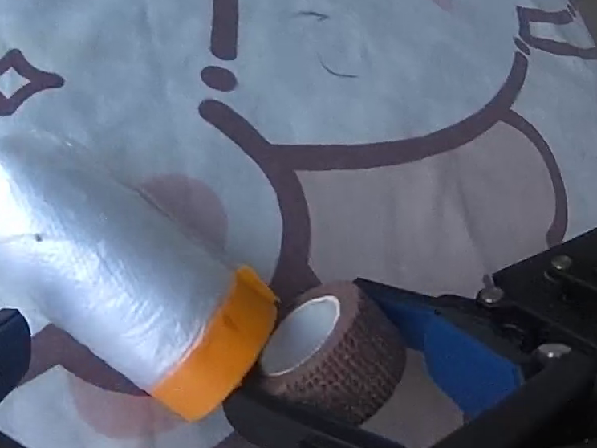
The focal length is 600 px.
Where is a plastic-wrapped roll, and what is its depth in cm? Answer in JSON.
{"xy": [83, 250], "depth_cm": 14.7}
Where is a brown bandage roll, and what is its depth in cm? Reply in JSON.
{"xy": [338, 360], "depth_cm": 14.7}
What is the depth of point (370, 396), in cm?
14.9
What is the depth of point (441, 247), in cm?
24.9
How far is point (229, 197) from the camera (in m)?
0.218
